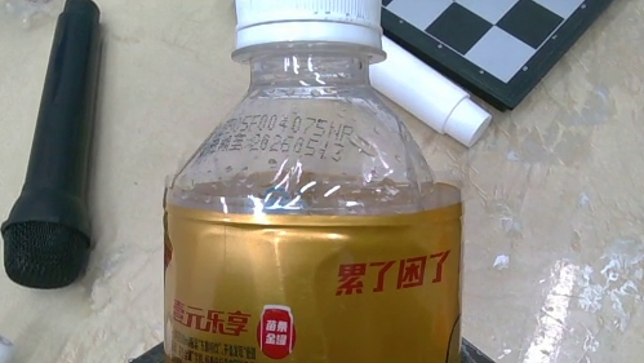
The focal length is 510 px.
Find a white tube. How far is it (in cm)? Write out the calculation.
Location: (417, 87)
Edges: (413, 114), (440, 74)
Size in the image = √((440 - 413)² + (114 - 74)²) = 48 px
Actual size ≈ 3.1 cm
Depth = focal length · actual size / size in the image = 510 · 3.1 / 48 = 32.9 cm
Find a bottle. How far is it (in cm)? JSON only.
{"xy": [314, 251], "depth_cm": 8.3}
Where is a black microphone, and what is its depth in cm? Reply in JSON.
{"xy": [47, 229], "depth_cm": 29.6}
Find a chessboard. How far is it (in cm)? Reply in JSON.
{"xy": [488, 12], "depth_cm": 35.7}
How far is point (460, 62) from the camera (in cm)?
34.3
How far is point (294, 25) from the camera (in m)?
0.091
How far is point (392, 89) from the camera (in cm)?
34.0
